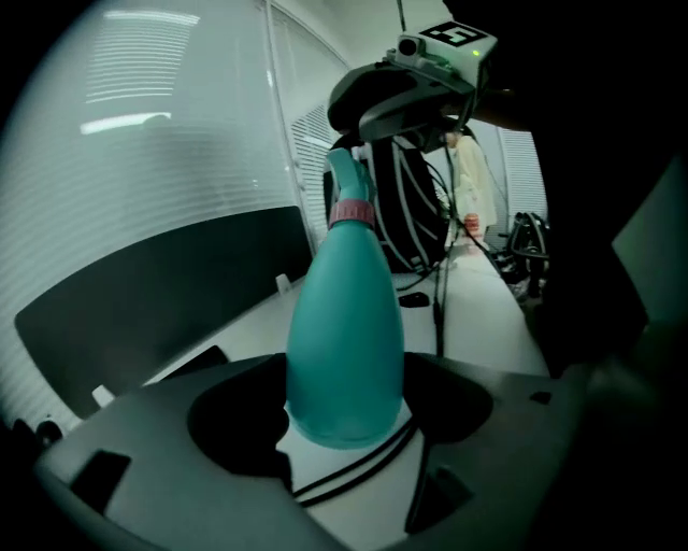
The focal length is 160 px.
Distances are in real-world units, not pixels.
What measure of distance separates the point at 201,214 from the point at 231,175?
14.2 cm

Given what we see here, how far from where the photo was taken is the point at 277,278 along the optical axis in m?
0.459

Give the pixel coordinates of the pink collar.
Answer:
(349, 212)

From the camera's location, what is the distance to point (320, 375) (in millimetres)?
61

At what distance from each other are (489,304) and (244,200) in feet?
2.108

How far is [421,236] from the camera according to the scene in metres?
0.373

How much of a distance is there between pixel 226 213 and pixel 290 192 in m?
0.261

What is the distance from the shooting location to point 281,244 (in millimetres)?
469

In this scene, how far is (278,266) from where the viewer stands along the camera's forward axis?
1.532 feet

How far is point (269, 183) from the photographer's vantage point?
0.465m

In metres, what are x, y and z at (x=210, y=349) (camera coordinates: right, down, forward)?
(-0.257, 0.142, 0.241)

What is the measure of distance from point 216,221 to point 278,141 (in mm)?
406

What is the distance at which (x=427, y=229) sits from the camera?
367 mm

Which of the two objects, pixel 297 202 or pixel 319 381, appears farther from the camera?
pixel 297 202

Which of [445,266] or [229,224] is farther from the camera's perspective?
[445,266]

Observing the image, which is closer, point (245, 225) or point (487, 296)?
point (487, 296)

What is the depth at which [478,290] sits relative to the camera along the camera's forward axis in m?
0.293

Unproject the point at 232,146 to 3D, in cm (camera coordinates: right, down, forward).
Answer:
(-32.2, -36.9, 33.9)
